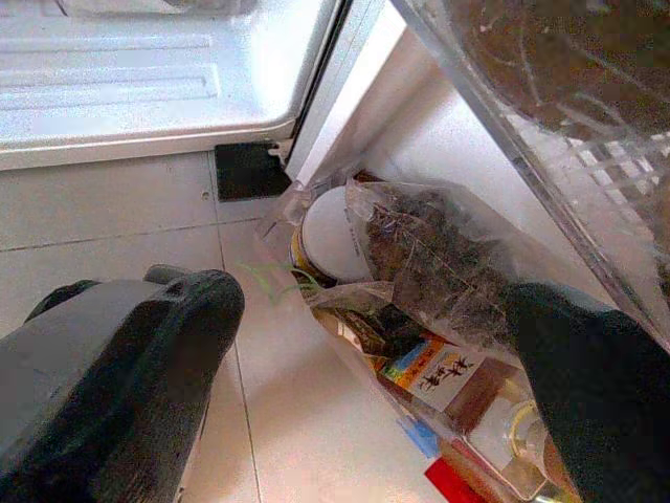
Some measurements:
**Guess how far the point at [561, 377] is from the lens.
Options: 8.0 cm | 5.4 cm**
8.0 cm

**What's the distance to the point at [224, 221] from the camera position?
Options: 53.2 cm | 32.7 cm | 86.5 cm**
53.2 cm

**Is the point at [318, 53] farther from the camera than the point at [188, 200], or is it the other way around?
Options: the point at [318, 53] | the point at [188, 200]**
the point at [188, 200]

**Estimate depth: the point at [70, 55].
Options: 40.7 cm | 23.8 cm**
40.7 cm

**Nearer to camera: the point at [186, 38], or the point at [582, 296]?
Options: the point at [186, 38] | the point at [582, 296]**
the point at [582, 296]

